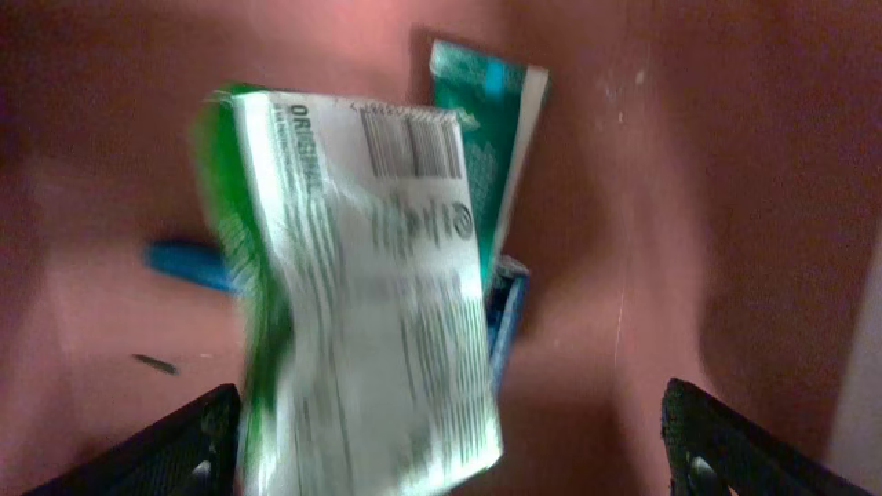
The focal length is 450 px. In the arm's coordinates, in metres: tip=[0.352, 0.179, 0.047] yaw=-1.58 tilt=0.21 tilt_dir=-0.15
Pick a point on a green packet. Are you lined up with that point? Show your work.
Green packet: pixel (491, 88)
Where the gripper would land: (432, 308)
Error right in the picture ≈ 0.018 m
Error up in the picture ≈ 0.072 m
Picture right, in the arm's axes = (cos(yaw), sin(yaw)) = (cos(-1.58), sin(-1.58)) = (-0.009, -1.000)
Picture up, in the arm's axes = (-sin(yaw), cos(yaw)) = (1.000, -0.009)
Move = error right * picture right + error up * picture up = 0.018 * (-0.009, -1.000) + 0.072 * (1.000, -0.009) = (0.072, -0.019) m
New position = tip + move = (0.352, 0.179) + (0.072, -0.019) = (0.424, 0.160) m
Length of the move = sqrt(0.072^2 + (-0.019)^2) = 0.074 m
Lined up (within 0.02 m)? 0.074 >= 0.02, so no
